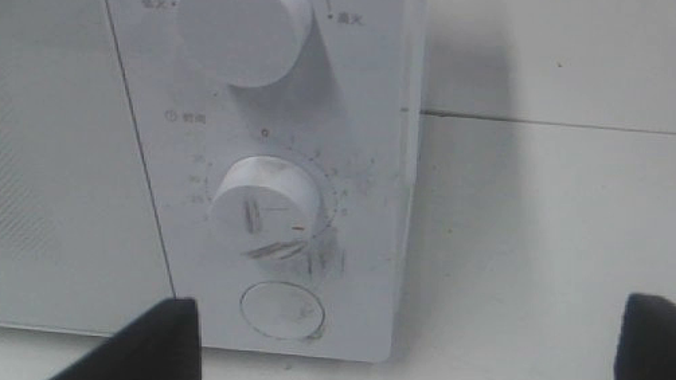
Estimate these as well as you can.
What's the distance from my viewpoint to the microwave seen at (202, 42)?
197 mm.
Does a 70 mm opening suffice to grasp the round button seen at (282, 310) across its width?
Yes.
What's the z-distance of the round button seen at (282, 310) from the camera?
285 mm.
